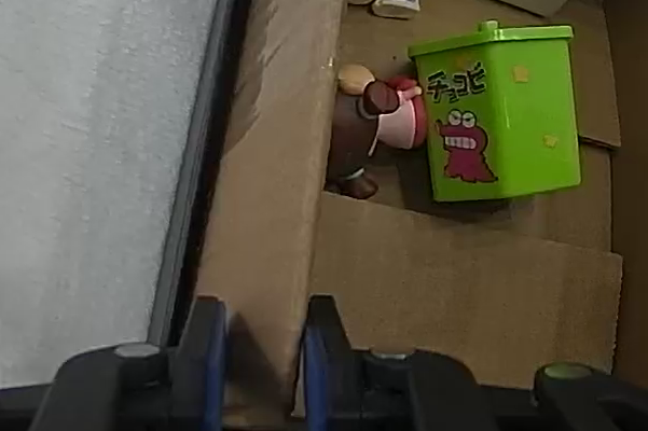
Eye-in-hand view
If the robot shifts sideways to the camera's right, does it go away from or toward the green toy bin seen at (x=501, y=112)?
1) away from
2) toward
2
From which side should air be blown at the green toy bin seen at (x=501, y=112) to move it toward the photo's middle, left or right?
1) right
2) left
1
